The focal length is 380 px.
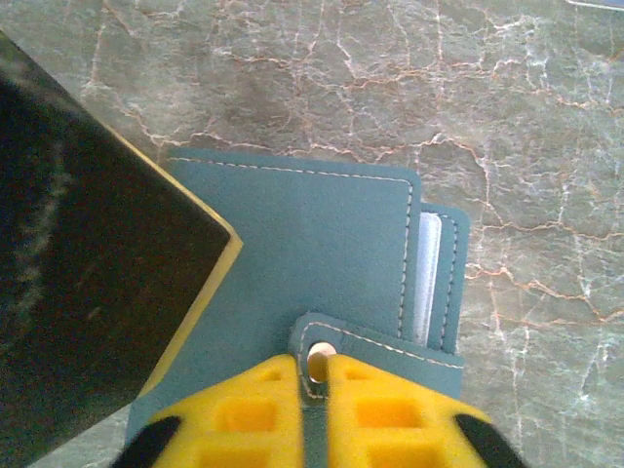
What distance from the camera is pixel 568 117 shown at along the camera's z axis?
117mm

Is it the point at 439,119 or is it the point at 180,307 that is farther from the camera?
the point at 439,119

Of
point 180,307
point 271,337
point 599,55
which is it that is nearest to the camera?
point 180,307

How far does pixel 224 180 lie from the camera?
100 mm

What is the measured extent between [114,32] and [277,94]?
5.2 cm

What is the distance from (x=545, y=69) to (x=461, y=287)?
2.93 inches

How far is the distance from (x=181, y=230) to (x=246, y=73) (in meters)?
0.079

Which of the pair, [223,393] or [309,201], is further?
[309,201]

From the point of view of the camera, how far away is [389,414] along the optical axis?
0.072 m

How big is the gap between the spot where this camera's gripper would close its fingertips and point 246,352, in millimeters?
19

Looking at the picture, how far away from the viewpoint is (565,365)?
111 mm

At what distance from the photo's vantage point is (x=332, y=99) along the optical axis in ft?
0.375

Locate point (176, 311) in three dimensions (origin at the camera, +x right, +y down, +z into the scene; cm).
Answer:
(-2.2, 1.3, 6.1)

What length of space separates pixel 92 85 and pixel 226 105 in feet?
0.131

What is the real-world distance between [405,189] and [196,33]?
0.256 feet

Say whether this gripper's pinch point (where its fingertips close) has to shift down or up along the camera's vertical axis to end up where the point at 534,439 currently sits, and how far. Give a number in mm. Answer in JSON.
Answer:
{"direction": "down", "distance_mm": 25}

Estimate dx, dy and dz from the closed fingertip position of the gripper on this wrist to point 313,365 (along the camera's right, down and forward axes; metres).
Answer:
(-0.001, -0.003, -0.001)

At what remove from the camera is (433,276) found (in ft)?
0.342

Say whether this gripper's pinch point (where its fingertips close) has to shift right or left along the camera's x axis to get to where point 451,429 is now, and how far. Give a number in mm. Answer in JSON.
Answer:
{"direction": "right", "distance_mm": 21}

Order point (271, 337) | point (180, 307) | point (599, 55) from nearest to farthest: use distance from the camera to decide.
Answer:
point (180, 307) < point (271, 337) < point (599, 55)

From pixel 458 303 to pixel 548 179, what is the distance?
49 mm

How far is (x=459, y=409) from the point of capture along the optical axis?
0.066 metres

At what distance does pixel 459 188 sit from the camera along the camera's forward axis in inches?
4.49

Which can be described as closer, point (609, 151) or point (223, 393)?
point (223, 393)

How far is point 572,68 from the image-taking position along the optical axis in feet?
0.390

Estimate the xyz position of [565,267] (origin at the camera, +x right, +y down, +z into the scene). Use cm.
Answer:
(7.5, 1.1, 11.4)

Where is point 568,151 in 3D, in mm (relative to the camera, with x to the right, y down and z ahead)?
(78, -24, 117)
